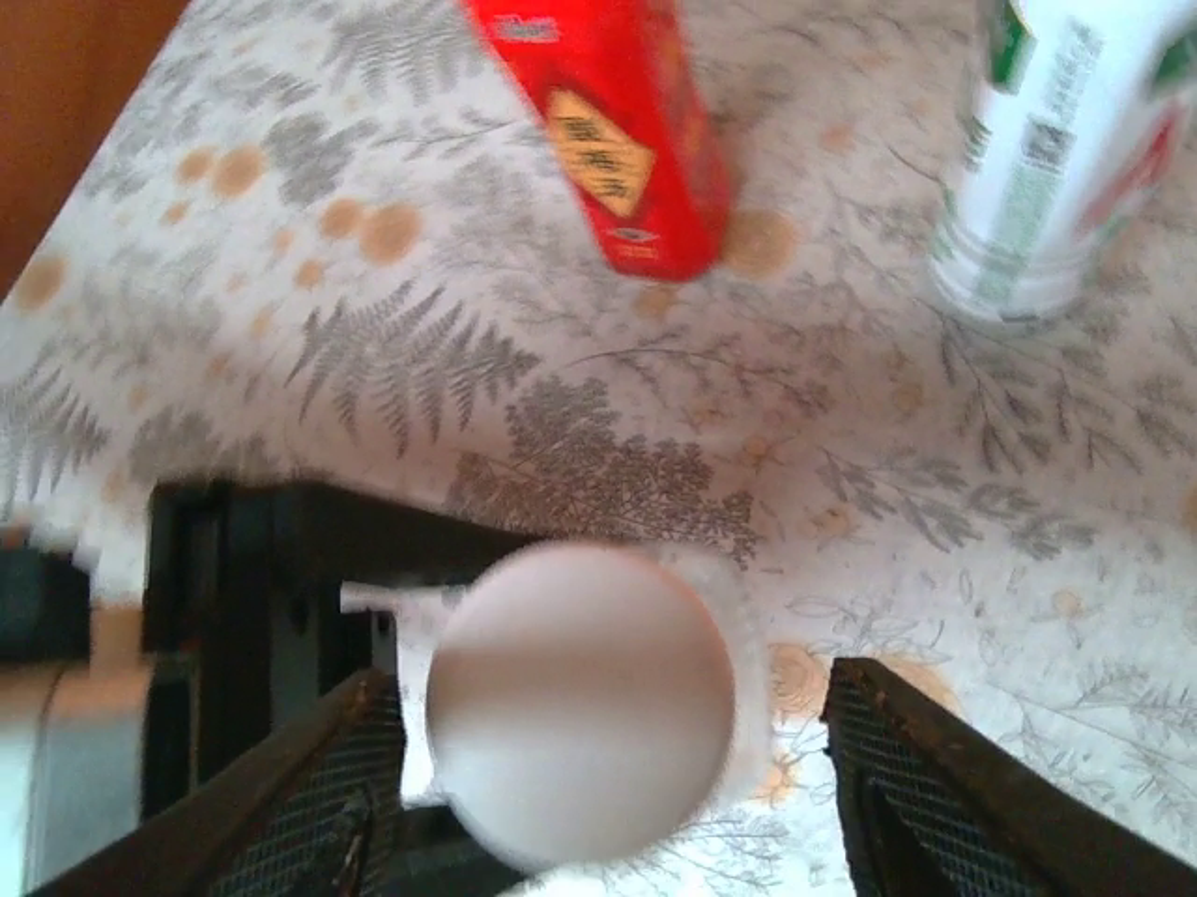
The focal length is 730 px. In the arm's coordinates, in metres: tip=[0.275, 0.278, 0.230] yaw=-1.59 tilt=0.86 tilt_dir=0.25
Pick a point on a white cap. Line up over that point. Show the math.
White cap: pixel (580, 701)
Going straight down, the gripper lands at: (616, 698)
Offset right in the image ≈ -0.001 m
Offset up in the image ≈ 0.000 m
Image right, in the arm's axes = (cos(yaw), sin(yaw)) = (cos(-1.59), sin(-1.59)) = (-0.019, -1.000)
Image up, in the arm's axes = (-sin(yaw), cos(yaw)) = (1.000, -0.019)
Move = offset right × image right + offset up × image up = -0.001 × (-0.019, -1.000) + 0.000 × (1.000, -0.019) = (0.000, 0.001) m
Goal = tip + move = (0.275, 0.278) + (0.000, 0.001) = (0.275, 0.279) m
Length of the move = √(0.000² + 0.001²) = 0.001 m
Lined up to begin with (within 0.02 m)? 0.001 < 0.02, so yes
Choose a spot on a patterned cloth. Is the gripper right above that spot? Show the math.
Patterned cloth: pixel (562, 393)
Going straight down, the gripper lands at: (616, 698)
Offset right in the image ≈ -0.090 m
Offset up in the image ≈ 0.152 m
Image right, in the arm's axes = (cos(yaw), sin(yaw)) = (cos(-1.59), sin(-1.59)) = (-0.019, -1.000)
Image up, in the arm's axes = (-sin(yaw), cos(yaw)) = (1.000, -0.019)
Move = offset right × image right + offset up × image up = -0.090 × (-0.019, -1.000) + 0.152 × (1.000, -0.019) = (0.154, 0.087) m
Goal = tip + move = (0.275, 0.278) + (0.154, 0.087) = (0.429, 0.365) m
Length of the move = √(0.154² + 0.087²) = 0.177 m
Lined up (within 0.02 m)? 0.177 ≥ 0.02, so no
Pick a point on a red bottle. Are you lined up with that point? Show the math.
Red bottle: pixel (618, 131)
Going straight down, the gripper lands at: (616, 698)
Offset right in the image ≈ -0.026 m
Offset up in the image ≈ 0.197 m
Image right, in the arm's axes = (cos(yaw), sin(yaw)) = (cos(-1.59), sin(-1.59)) = (-0.019, -1.000)
Image up, in the arm's axes = (-sin(yaw), cos(yaw)) = (1.000, -0.019)
Move = offset right × image right + offset up × image up = -0.026 × (-0.019, -1.000) + 0.197 × (1.000, -0.019) = (0.197, 0.022) m
Goal = tip + move = (0.275, 0.278) + (0.197, 0.022) = (0.472, 0.300) m
Length of the move = √(0.197² + 0.022²) = 0.198 m
Lined up (within 0.02 m)? 0.198 ≥ 0.02, so no
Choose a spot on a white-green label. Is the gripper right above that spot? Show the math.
White-green label: pixel (1057, 150)
Going straight down, the gripper lands at: (616, 698)
Offset right in the image ≈ 0.106 m
Offset up in the image ≈ 0.151 m
Image right, in the arm's axes = (cos(yaw), sin(yaw)) = (cos(-1.59), sin(-1.59)) = (-0.019, -1.000)
Image up, in the arm's axes = (-sin(yaw), cos(yaw)) = (1.000, -0.019)
Move = offset right × image right + offset up × image up = 0.106 × (-0.019, -1.000) + 0.151 × (1.000, -0.019) = (0.149, -0.109) m
Goal = tip + move = (0.275, 0.278) + (0.149, -0.109) = (0.424, 0.169) m
Length of the move = √(0.149² + (-0.109)²) = 0.185 m
Lined up (within 0.02 m)? 0.185 ≥ 0.02, so no
